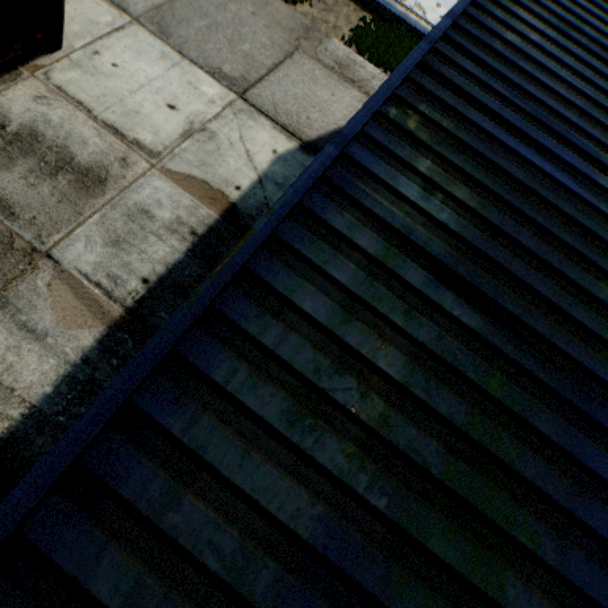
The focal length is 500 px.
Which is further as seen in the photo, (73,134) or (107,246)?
(73,134)

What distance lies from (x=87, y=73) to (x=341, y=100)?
4.07 meters

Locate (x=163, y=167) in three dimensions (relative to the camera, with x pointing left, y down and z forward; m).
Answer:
(1.84, -1.78, 6.29)

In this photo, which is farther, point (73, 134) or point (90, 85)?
point (90, 85)

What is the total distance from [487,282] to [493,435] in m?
0.95

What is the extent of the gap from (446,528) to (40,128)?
608cm

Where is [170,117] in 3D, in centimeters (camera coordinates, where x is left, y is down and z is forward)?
(187, -262, 676)

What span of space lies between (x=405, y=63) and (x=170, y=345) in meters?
2.92

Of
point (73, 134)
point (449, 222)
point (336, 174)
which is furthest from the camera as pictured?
point (73, 134)

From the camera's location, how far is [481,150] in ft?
12.6

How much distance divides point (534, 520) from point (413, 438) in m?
0.66

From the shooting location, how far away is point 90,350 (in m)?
4.84

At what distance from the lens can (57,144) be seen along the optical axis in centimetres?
579

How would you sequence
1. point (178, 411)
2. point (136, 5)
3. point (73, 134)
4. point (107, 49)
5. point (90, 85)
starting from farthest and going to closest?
1. point (136, 5)
2. point (107, 49)
3. point (90, 85)
4. point (73, 134)
5. point (178, 411)

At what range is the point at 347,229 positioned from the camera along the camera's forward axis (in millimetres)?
2926

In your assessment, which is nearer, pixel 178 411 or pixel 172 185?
pixel 178 411

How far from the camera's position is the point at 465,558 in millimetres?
2289

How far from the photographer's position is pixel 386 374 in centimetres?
257

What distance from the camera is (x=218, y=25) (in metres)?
8.13

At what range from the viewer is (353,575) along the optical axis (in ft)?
6.72

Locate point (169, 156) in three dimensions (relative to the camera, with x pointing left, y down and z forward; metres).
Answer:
(1.79, -1.96, 6.42)

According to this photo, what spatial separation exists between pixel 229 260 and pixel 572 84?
418 cm

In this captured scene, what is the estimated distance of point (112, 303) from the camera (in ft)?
17.0
